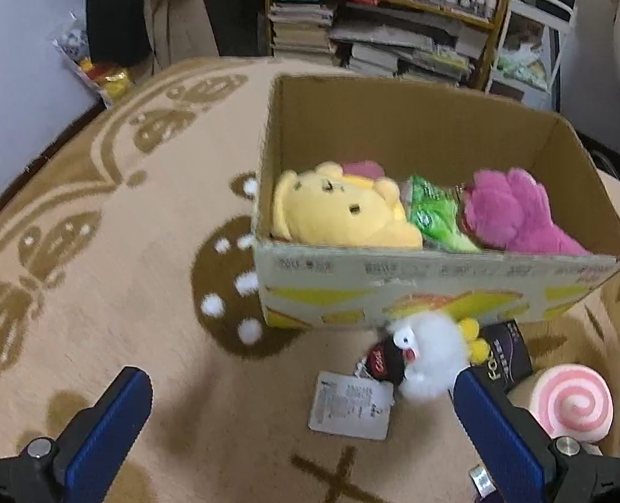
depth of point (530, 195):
210 millimeters
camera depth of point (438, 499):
181 millimeters
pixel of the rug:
(88, 306)
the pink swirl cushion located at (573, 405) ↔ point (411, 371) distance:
117 millimeters
